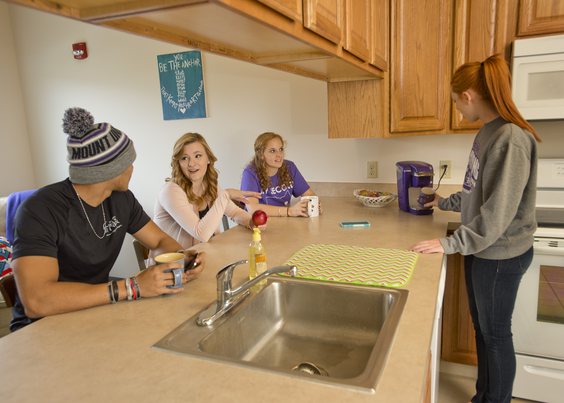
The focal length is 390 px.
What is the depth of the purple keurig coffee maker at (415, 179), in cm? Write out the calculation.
Edge pixels: (414, 160), (415, 214)
True span ~ 30.7 cm
Span in the image = sqrt((415 - 414)**2 + (214 - 160)**2) = 54 px
Depth = focal length * true span / span in the image = 390 * 30.7 / 54 = 221.7 cm
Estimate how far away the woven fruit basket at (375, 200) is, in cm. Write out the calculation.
Edge pixels: (353, 194), (396, 198)
True span ~ 27.3 cm
Span in the image = sqrt((396 - 353)**2 + (198 - 194)**2) = 43 px
Depth = focal length * true span / span in the image = 390 * 27.3 / 43 = 247.6 cm
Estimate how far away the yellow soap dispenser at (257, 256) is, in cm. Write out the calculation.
Edge pixels: (256, 227), (258, 286)
True span ~ 19.6 cm
Span in the image = sqrt((258 - 256)**2 + (286 - 227)**2) = 59 px
Depth = focal length * true span / span in the image = 390 * 19.6 / 59 = 129.6 cm
